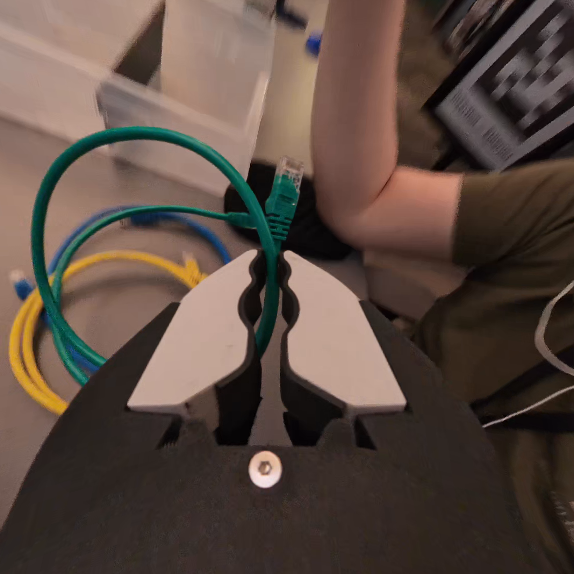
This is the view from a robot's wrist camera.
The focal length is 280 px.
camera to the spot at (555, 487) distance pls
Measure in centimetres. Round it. ~26 cm
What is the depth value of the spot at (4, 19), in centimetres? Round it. ~27 cm
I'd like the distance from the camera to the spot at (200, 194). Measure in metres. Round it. ~0.34 m
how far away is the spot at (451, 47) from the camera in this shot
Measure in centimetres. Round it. ~300 cm
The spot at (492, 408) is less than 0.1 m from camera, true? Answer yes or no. No
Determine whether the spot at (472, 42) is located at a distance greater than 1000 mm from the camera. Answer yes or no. Yes
